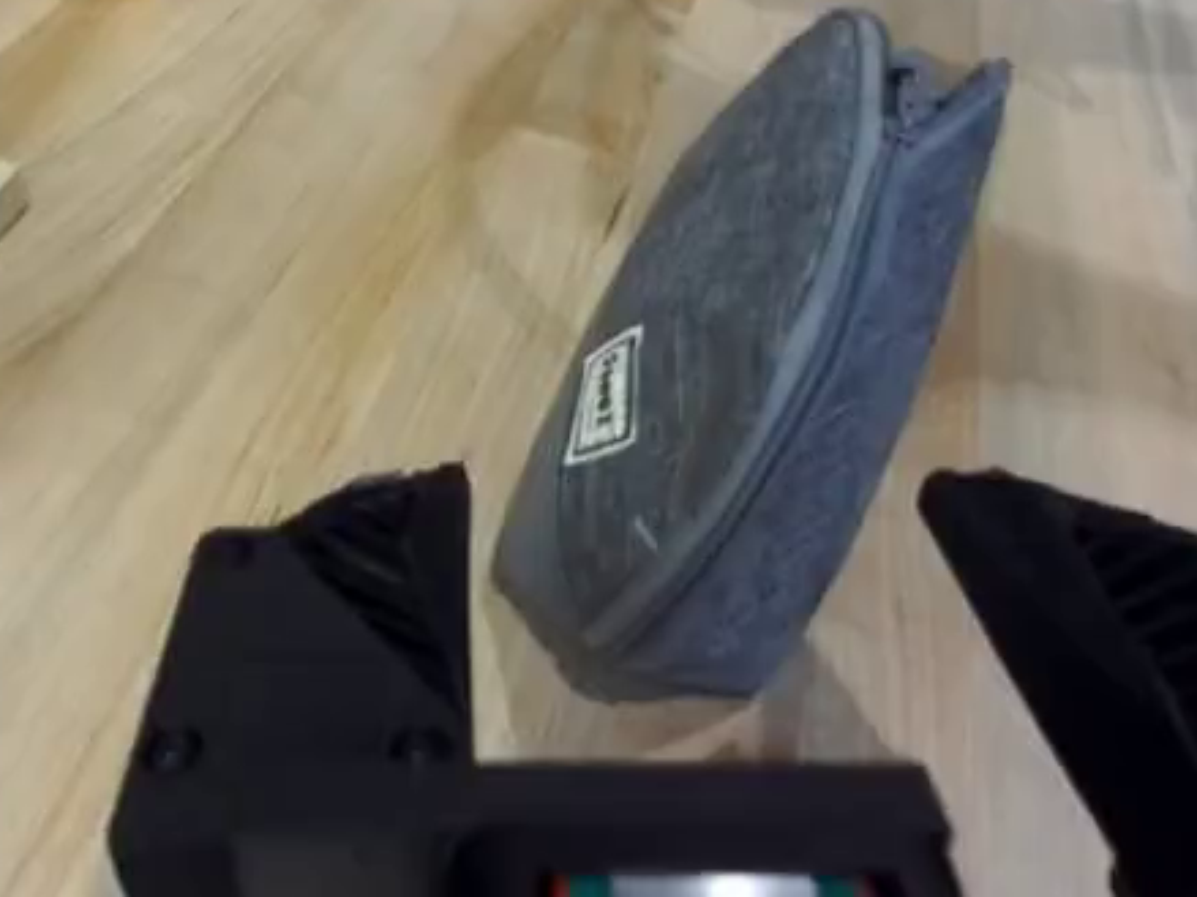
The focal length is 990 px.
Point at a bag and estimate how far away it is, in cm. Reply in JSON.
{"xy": [734, 402], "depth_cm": 20.8}
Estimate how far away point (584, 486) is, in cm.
23.4
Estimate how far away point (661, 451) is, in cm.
21.9
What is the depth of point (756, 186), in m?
0.262
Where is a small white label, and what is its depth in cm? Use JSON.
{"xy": [601, 434], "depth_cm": 23.8}
